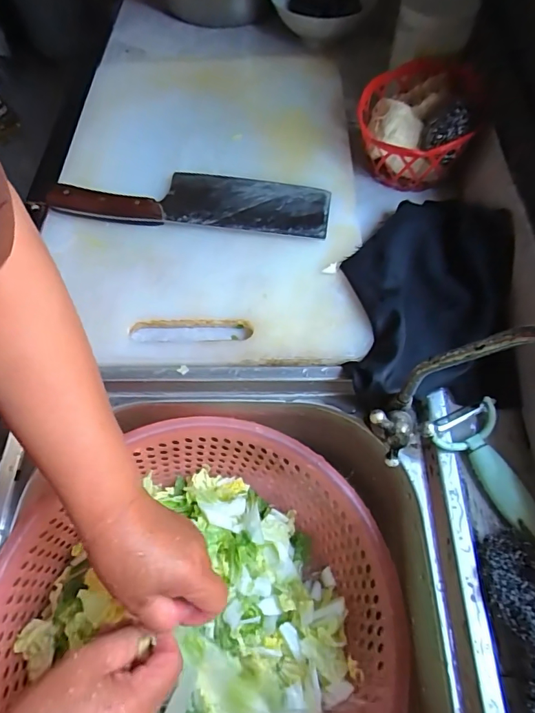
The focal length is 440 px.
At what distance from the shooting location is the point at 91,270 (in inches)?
18.14

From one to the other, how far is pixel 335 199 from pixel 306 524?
1.194ft

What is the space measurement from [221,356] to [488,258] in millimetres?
276

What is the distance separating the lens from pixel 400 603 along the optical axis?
38.9 centimetres

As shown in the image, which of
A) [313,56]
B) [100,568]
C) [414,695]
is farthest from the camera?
[313,56]

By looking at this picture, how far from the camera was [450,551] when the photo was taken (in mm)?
340

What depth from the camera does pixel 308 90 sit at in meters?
0.592

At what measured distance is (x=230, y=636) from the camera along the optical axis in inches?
15.44

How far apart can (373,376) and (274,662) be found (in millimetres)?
282

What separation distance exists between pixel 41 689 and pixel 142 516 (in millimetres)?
105

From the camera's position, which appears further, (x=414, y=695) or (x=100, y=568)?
(x=414, y=695)

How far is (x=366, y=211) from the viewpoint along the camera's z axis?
0.509 m

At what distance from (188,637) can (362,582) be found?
0.550ft

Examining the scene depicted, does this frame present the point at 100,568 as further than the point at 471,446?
No

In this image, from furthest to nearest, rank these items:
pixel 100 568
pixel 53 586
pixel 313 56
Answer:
pixel 313 56, pixel 53 586, pixel 100 568

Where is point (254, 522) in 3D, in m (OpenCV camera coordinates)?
(-0.014, 0.170, 0.451)

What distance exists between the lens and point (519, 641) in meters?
0.295

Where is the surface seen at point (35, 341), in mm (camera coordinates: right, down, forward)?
(-140, -9, 266)

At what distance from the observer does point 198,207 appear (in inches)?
19.00

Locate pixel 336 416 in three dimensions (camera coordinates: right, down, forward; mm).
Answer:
(65, 56, 411)

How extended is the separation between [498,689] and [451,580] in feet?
0.224

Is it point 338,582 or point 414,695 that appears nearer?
point 414,695

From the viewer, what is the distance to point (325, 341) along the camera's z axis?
1.353ft
